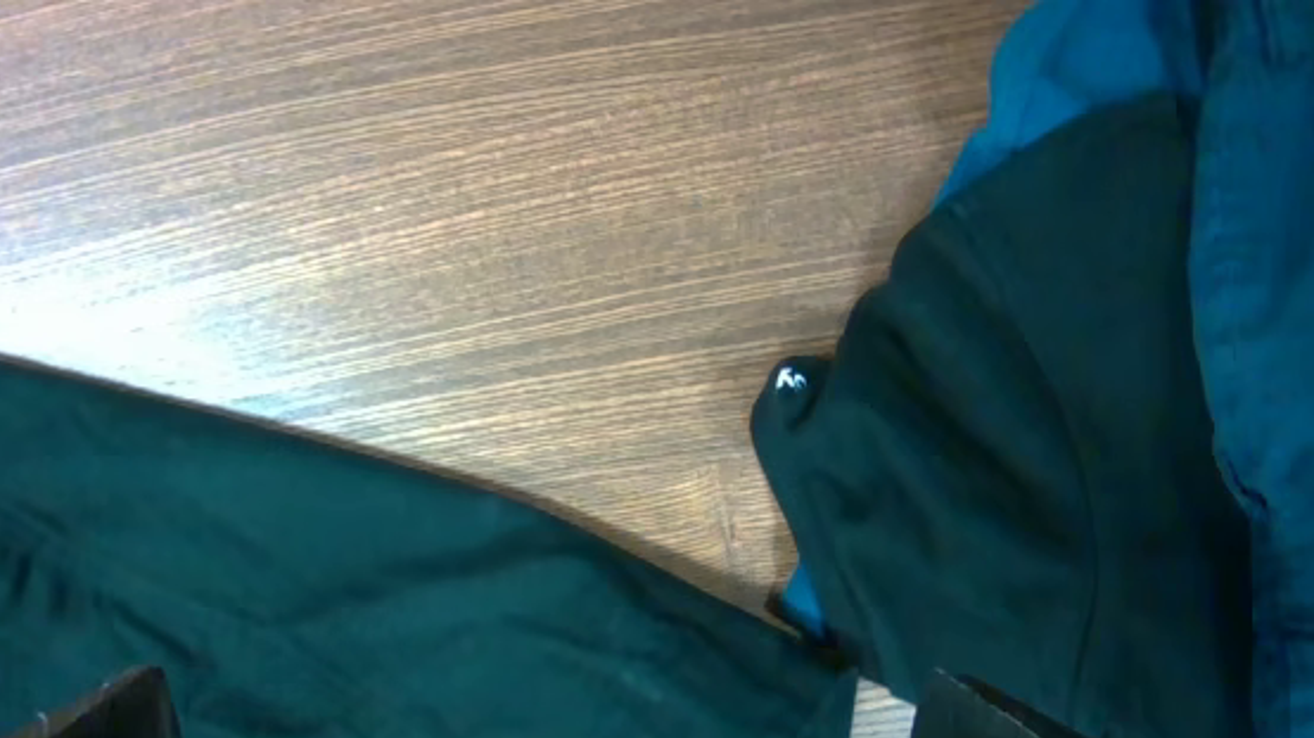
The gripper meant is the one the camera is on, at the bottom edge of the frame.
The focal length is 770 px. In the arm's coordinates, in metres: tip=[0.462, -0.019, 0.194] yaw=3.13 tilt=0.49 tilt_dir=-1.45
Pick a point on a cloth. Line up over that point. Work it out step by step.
Cloth: at (461, 686)
Spot straight below the gripper: (599, 546)
Error right in the image ≈ -0.053 m
Error up in the image ≈ -0.056 m
Image right, in the arm's axes = (cos(yaw), sin(yaw)) = (cos(3.13), sin(3.13)) = (-1.000, 0.012)
Image up, in the arm's axes = (-sin(yaw), cos(yaw)) = (-0.012, -1.000)
Move = error right × image right + error up × image up = -0.053 × (-1.000, 0.012) + (-0.056) × (-0.012, -1.000) = (0.054, 0.055) m
Target = tip + move = (0.462, -0.019) + (0.054, 0.055) = (0.516, 0.036) m
Distance to move = √(0.054² + 0.055²) = 0.077 m
Lined up before moving (within 0.02 m)? 0.077 ≥ 0.02, so no
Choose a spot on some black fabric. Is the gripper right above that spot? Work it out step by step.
Black fabric: at (1013, 518)
Spot straight below the gripper: (599, 546)
Error right in the image ≈ 0.141 m
Error up in the image ≈ 0.014 m
Image right, in the arm's axes = (cos(yaw), sin(yaw)) = (cos(3.13), sin(3.13)) = (-1.000, 0.012)
Image up, in the arm's axes = (-sin(yaw), cos(yaw)) = (-0.012, -1.000)
Move = error right × image right + error up × image up = 0.141 × (-1.000, 0.012) + 0.014 × (-0.012, -1.000) = (-0.141, -0.012) m
Target = tip + move = (0.462, -0.019) + (-0.141, -0.012) = (0.321, -0.031) m
Distance to move = √((-0.141)² + (-0.012)²) = 0.142 m
Lined up (within 0.02 m)? 0.142 ≥ 0.02, so no
